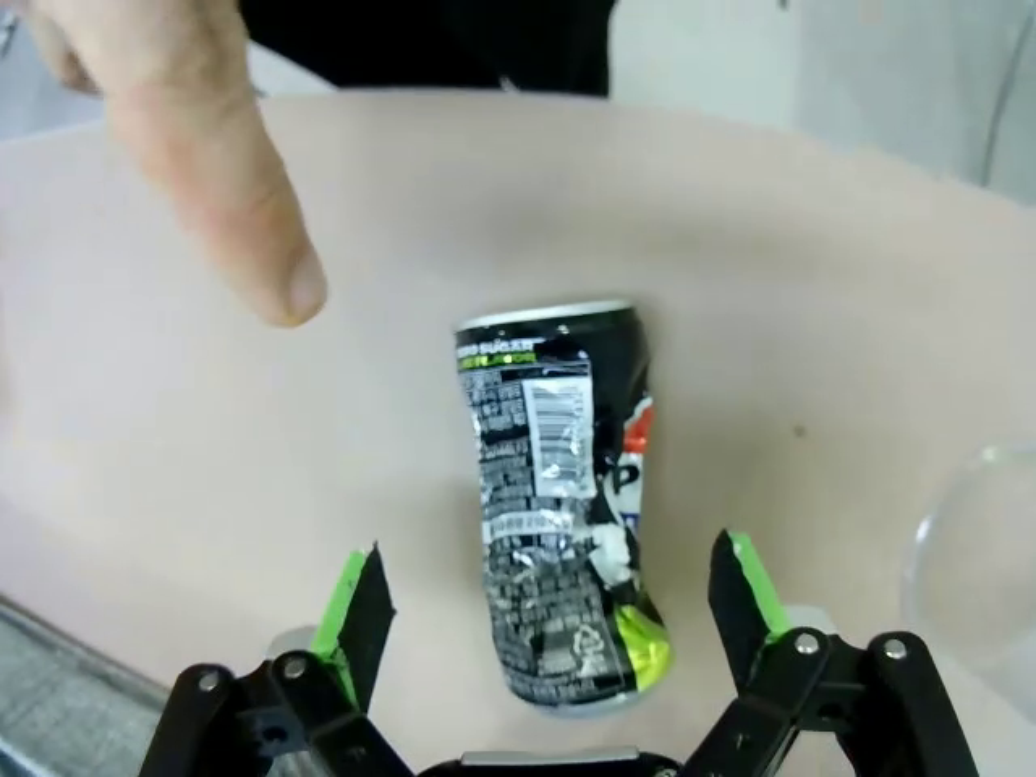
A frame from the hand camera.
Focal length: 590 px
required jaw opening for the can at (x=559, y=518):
4.1 cm.
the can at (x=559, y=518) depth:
14.5 cm.
